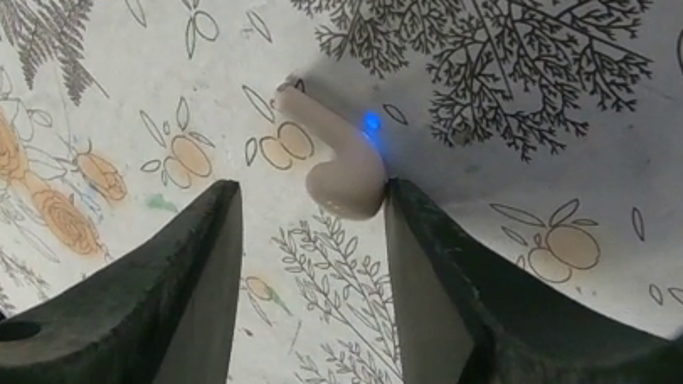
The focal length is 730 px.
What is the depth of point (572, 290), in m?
0.140
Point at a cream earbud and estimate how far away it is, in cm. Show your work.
Pixel: (344, 169)
Endpoints: (319, 102), (360, 220)
Apparent size = sqrt((360 - 319)^2 + (220 - 102)^2) = 125 px
Actual size ≈ 2.8 cm
Depth = focal length * actual size / apparent size = 730 * 2.8 / 125 = 16.4 cm
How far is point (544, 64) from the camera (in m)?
0.118
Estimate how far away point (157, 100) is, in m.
0.180
